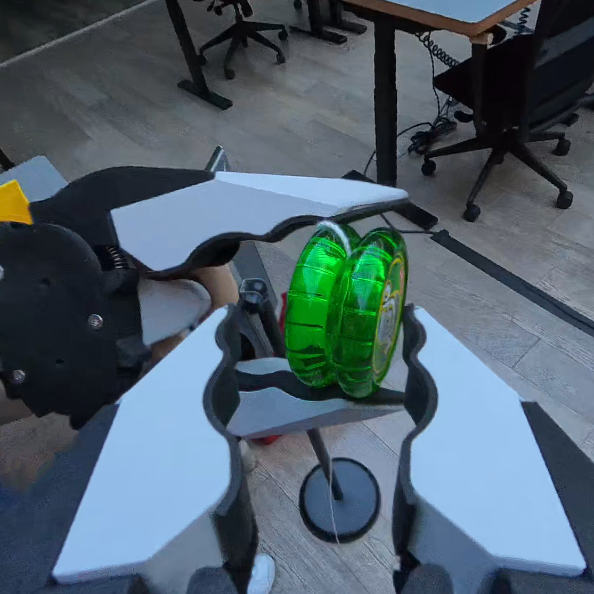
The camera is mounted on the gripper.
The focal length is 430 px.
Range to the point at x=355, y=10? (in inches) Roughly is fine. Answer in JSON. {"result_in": 60}
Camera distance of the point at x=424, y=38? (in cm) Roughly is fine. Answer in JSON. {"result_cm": 209}
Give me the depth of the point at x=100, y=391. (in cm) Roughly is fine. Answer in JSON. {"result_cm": 16}
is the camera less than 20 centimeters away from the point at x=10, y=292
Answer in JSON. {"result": true}
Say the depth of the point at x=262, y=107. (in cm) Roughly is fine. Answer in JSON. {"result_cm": 288}
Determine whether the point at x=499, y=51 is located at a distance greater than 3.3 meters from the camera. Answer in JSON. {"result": false}
